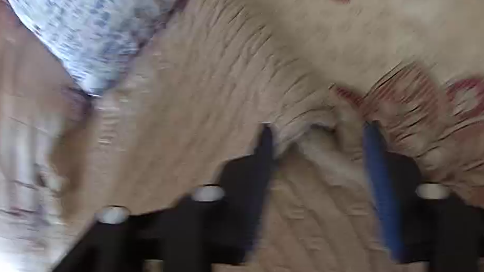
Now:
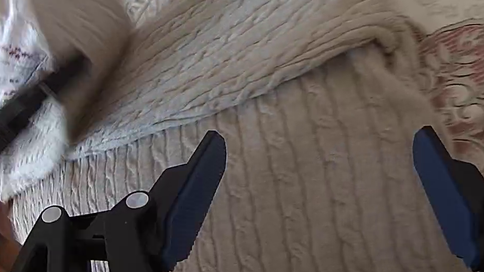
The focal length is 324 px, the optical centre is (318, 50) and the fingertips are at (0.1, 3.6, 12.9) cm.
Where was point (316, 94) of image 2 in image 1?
[280, 190]
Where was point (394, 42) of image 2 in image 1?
[333, 119]
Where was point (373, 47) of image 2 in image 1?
[315, 132]
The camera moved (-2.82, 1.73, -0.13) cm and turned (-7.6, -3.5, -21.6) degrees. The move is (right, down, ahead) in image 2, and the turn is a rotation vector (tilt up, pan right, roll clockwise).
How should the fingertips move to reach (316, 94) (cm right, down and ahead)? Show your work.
Same point in image 1: (280, 190)
Lens distortion: too large to triangulate
Estimated depth ≈ 15.7 cm
Right of the camera = (x - centre x) × depth / focal length = (316 - 318) × 15.7 / 324 = -0.1 cm
Down from the camera = (y - centre y) × depth / focal length = (94 - 50) × 15.7 / 324 = 2.1 cm
From the fingertips = (right, down, depth) - fingertips = (-0.1, 2.1, 15.7) - (0.1, 3.6, 12.9) = (-0.2, -1.5, 2.8) cm
Between the fingers? no
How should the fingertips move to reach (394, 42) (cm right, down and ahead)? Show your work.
Same point in image 1: (333, 119)
Lens distortion: small
Corrected for the turn = (333, 119) rotated by (7.6, 3.5, 21.6) degrees = (334, 80)
Shift in x = 334 - 394 = -60 px
Pixels from centre = 334 - 318 = 16 px
Depth = (focal length × move right - pixels from centre × move ahead) / shift = (324 × (-2.82) - 16 × (-0.13)) / (-60) = (-913.68 - (-2.08)) / (-60) = -911.6 / (-60) = 15.2 cm
Right of the camera = (x - centre x) × depth / focal length = (394 - 318) × 15.2 / 324 = 3.6 cm
Down from the camera = (y - centre y) × depth / focal length = (42 - 50) × 15.2 / 324 = -0.4 cm
From the fingertips = (right, down, depth) - fingertips = (3.6, -0.4, 15.2) - (0.1, 3.6, 12.9) = (3.5, -4.0, 2.3) cm
Between the fingers? no
